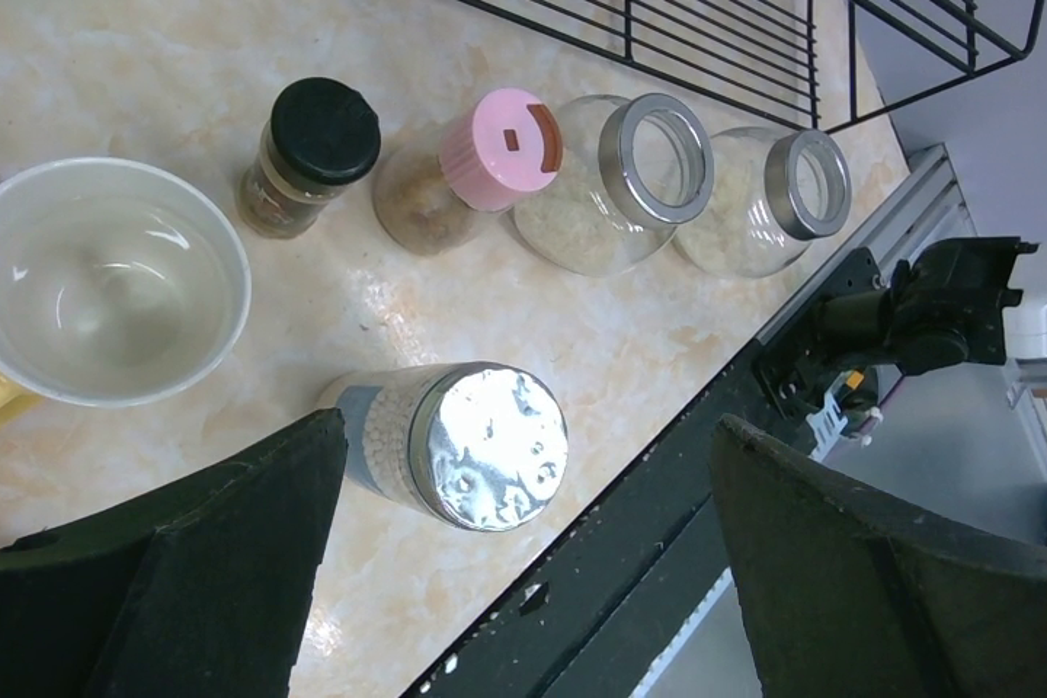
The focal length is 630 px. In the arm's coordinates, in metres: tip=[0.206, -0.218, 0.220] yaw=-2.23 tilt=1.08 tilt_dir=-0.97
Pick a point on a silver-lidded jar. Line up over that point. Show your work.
Silver-lidded jar: pixel (483, 444)
Going straight down, the gripper lands at: (424, 429)
Gap right in the image ≈ 0.020 m
Gap up in the image ≈ -0.005 m
Image right, in the arm's axes = (cos(yaw), sin(yaw)) = (cos(-2.23), sin(-2.23)) = (-0.612, -0.790)
Image up, in the arm's axes = (-sin(yaw), cos(yaw)) = (0.790, -0.612)
Move = gap right * image right + gap up * image up = 0.020 * (-0.612, -0.790) + (-0.005) * (0.790, -0.612) = (-0.016, -0.013) m
Goal = tip + move = (0.206, -0.218) + (-0.016, -0.013) = (0.190, -0.231) m
Distance to move = sqrt((-0.016)^2 + (-0.013)^2) = 0.021 m
Lined up before moving (within 0.02 m)? 0.021 >= 0.02, so no
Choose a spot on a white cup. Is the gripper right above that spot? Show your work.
White cup: pixel (98, 284)
Going straight down, the gripper lands at: (424, 429)
Gap right in the image ≈ -0.103 m
Gap up in the image ≈ 0.063 m
Image right, in the arm's axes = (cos(yaw), sin(yaw)) = (cos(-2.23), sin(-2.23)) = (-0.612, -0.790)
Image up, in the arm's axes = (-sin(yaw), cos(yaw)) = (0.790, -0.612)
Move = gap right * image right + gap up * image up = -0.103 * (-0.612, -0.790) + 0.063 * (0.790, -0.612) = (0.113, 0.043) m
Goal = tip + move = (0.206, -0.218) + (0.113, 0.043) = (0.319, -0.175) m
Distance to move = sqrt(0.113^2 + 0.043^2) = 0.121 m
Lined up (within 0.02 m)? 0.121 >= 0.02, so no
